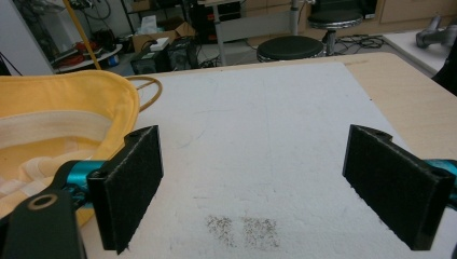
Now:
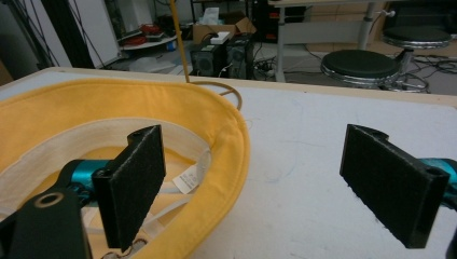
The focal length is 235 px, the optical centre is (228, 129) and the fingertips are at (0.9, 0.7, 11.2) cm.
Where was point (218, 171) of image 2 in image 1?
[110, 136]
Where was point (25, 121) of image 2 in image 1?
out of view
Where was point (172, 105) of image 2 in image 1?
[76, 93]
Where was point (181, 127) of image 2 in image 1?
[86, 112]
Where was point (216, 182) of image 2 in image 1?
[107, 144]
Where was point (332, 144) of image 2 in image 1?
[240, 107]
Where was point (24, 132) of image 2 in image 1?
out of view
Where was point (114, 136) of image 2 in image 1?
[17, 134]
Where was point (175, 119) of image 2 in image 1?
[79, 106]
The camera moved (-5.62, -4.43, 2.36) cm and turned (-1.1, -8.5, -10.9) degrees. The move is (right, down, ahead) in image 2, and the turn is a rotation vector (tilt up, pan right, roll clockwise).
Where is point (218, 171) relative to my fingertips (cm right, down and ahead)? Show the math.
Same point in image 1: (110, 136)
Lens distortion: small
With the camera's turn undone = (110, 136) rotated by (1.1, 8.5, 10.9) degrees = (152, 113)
Shift in x = 152 - 218 = -66 px
Pixels from centre = 152 - 228 = -76 px
Depth = (focal length * move right - pixels from centre * move ahead) / shift = (235 * (-5.62) - (-76) * 2.36) / (-66) = (-1320.7 - (-179.36)) / (-66) = -1141.34 / (-66) = 17.3 cm
Right of the camera = (x - centre x) * depth / focal length = (218 - 228) * 17.3 / 235 = -0.7 cm
Down from the camera = (y - centre y) * depth / focal length = (171 - 129) * 17.3 / 235 = 3.1 cm
From the fingertips = (right, down, depth) - fingertips = (-0.7, 3.1, 17.3) - (0.9, 0.7, 11.2) = (-1.6, 2.4, 6.1) cm
Is that point where the fingertips would close? no
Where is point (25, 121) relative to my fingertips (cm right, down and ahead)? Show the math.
Same point in image 1: out of view, so can't triangulate
Depth by eye: about 20.4 cm
Right of the camera: about -17.8 cm
Down from the camera: about -0.7 cm
From the fingertips = (right, down, depth) - fingertips = (-17.8, -0.7, 20.4) - (0.9, 0.7, 11.2) = (-18.7, -1.4, 9.2) cm
Is that point where the fingertips would close? no
